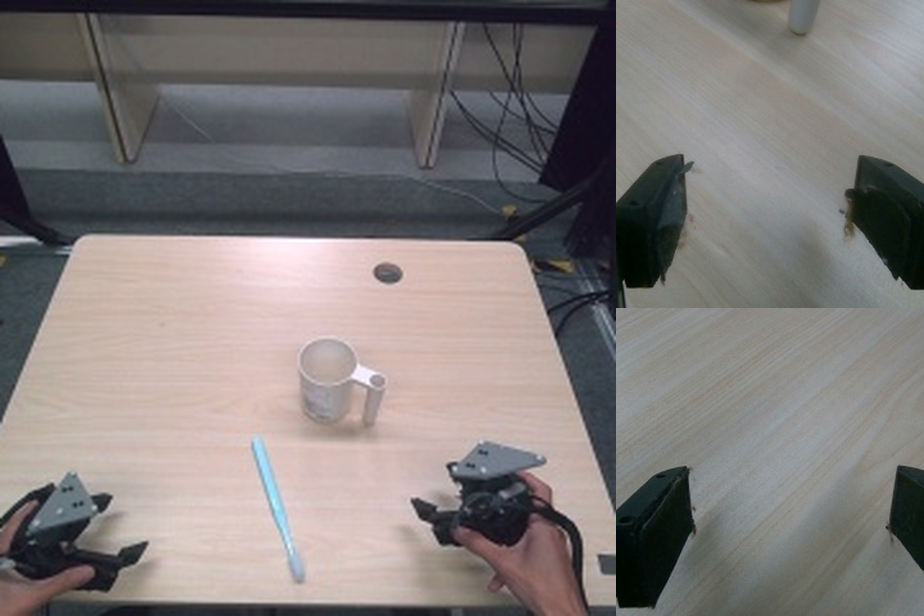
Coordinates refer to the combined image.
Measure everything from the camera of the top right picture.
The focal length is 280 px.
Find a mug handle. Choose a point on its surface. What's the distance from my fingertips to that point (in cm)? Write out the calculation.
Where the fingertips would meet: pixel (765, 169), depth ≈ 11.2 cm
Mug handle: pixel (803, 17), depth ≈ 17.6 cm
Forward = object depth − fingertip depth = 17.6 − 11.2 = 6.4 cm
Right of the fingertips ≈ 2.9 cm
Down from the fingertips ≈ -9.3 cm
Total distance = √(forward² + right² + down²) = √(6.4² + 2.9² + (-9.3)²) = 11.7 cm
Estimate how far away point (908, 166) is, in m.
0.15
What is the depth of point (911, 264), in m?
0.07
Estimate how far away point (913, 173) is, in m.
0.15
